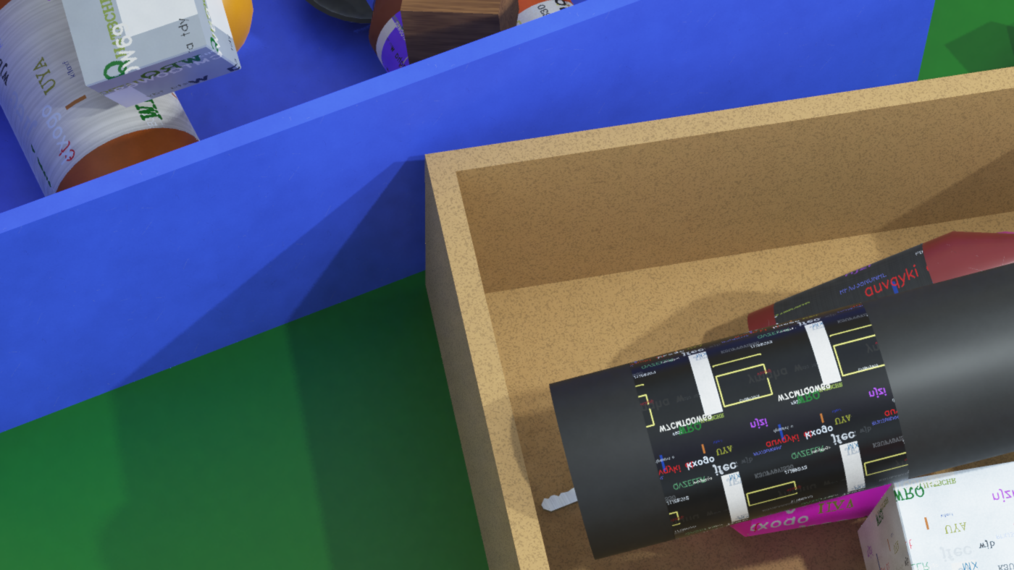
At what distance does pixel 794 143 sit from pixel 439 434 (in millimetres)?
242

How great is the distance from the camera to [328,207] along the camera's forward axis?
1.52m

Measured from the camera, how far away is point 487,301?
1.60 metres

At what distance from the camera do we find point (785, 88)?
163.2 centimetres

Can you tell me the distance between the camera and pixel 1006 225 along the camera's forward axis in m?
1.63

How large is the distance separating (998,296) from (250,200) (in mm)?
379

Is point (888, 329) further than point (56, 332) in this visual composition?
No

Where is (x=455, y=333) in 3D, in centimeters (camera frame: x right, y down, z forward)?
(-2.6, 2.5, 149.0)

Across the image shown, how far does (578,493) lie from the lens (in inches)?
54.05

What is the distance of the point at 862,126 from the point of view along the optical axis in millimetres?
1539

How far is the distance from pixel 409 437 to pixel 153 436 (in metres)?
0.14

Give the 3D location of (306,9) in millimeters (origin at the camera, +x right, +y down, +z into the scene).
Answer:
(-117, -161, 1708)

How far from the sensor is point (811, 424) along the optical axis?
1369 millimetres

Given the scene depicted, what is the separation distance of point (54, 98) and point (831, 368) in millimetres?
460

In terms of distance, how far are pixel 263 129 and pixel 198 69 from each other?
7.8 cm

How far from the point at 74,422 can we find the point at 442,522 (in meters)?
0.20

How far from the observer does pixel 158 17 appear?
4.839 ft

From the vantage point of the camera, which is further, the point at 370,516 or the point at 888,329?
the point at 370,516

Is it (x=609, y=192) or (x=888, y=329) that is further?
(x=609, y=192)

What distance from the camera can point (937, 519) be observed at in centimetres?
141.0

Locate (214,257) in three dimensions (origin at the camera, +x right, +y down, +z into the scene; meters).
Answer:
(-0.151, -0.014, 1.509)
